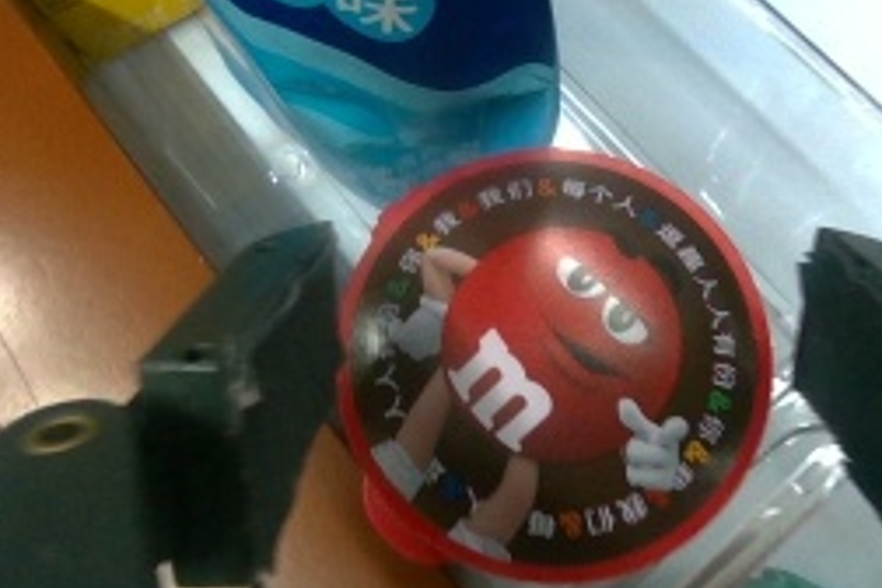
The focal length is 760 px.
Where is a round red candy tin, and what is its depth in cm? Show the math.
Position in the image: (558, 376)
Edges: (556, 152), (556, 579)
Size in the image = 579 - 152 = 427 px
Physical size ≈ 5.9 cm
Depth = focal length * physical size / size in the image = 760 * 5.9 / 427 = 10.5 cm
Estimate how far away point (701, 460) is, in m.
0.103
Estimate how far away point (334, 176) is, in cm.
20.1
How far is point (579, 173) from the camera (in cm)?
11.3
